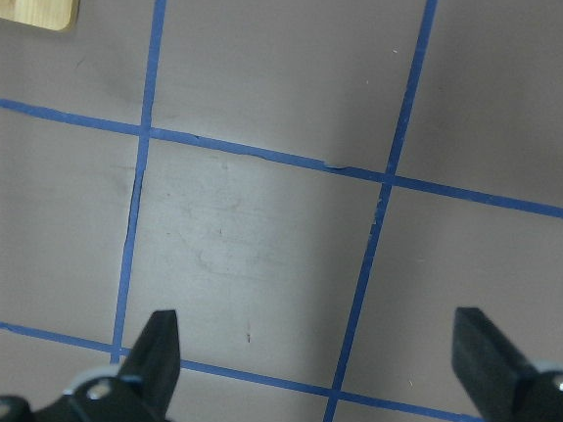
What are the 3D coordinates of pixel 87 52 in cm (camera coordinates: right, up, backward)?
(-18.2, 14.9, -42.8)

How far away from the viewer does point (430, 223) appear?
0.45 m

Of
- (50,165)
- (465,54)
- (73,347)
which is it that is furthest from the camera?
(73,347)

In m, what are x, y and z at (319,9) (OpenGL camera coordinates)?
(0.034, 0.182, -0.411)

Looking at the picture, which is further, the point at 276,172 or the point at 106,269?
the point at 106,269

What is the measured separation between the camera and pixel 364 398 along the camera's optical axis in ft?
1.62

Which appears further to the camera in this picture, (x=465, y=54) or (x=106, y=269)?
(x=106, y=269)

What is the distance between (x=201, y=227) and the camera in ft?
1.51

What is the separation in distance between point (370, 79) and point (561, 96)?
0.18m

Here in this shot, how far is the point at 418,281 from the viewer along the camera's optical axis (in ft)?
1.51

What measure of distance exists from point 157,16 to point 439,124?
0.916 feet

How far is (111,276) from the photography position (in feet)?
1.56

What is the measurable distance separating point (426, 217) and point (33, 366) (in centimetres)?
44.8

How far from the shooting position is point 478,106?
1.388ft

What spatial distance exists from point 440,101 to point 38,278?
1.443 feet

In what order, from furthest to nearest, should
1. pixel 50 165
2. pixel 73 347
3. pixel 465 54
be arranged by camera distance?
pixel 73 347 → pixel 50 165 → pixel 465 54

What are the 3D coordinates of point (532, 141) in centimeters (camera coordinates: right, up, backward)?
(23.5, 6.5, -42.8)

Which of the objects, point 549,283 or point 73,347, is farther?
point 73,347

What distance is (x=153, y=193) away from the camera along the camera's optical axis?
454 mm

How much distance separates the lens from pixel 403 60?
0.42 metres

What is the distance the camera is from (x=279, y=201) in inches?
17.74

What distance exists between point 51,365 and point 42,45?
33.4 centimetres

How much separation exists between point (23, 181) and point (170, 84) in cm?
18.0
